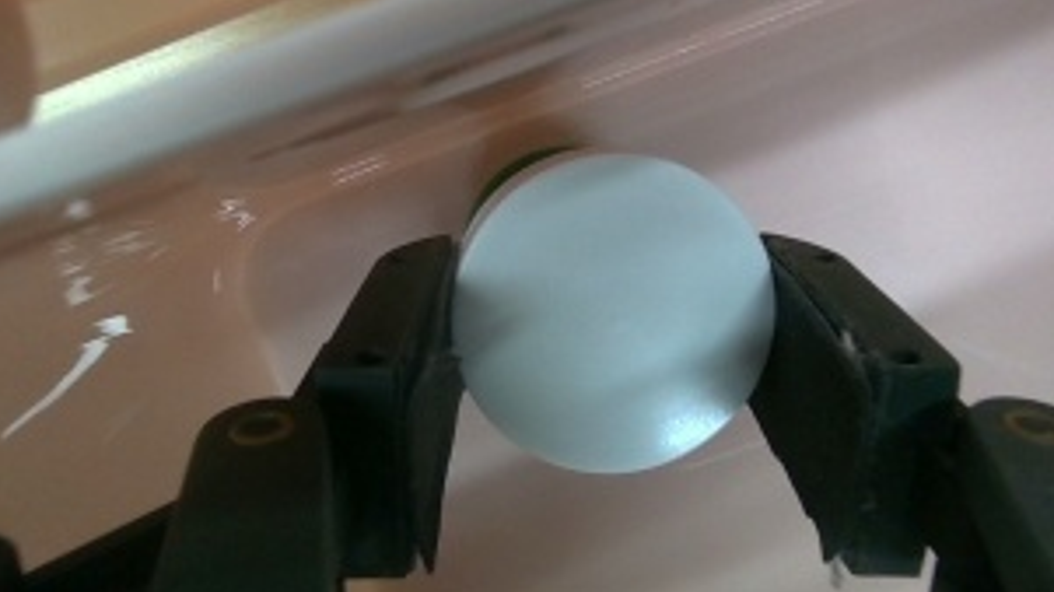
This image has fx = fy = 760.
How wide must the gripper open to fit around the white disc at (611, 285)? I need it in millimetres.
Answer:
The estimated width of the white disc at (611, 285) is 39mm.
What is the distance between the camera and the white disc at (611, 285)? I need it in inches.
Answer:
Relative to the camera, the white disc at (611, 285) sits at a depth of 3.6in.
